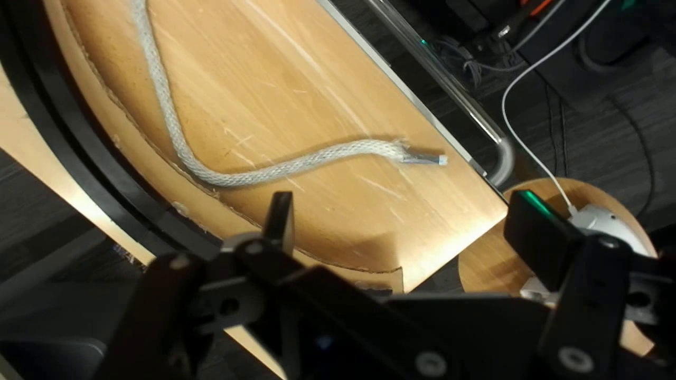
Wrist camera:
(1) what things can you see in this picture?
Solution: a rope, a wooden tabletop, a curved black strip, a metal bar, cables, a round wooden surface, gripper fingers
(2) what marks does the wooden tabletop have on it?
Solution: it has pale scratches and scuffs scattered over the wood grain.
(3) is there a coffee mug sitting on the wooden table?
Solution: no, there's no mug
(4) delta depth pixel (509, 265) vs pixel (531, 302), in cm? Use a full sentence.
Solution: Relative to pixel (531, 302), pixel (509, 265) is further back by 55.1 centimetres.
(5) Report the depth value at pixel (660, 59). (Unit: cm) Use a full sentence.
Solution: The distance between the camera and pixel (660, 59) comes out to 117.1 centimetres.
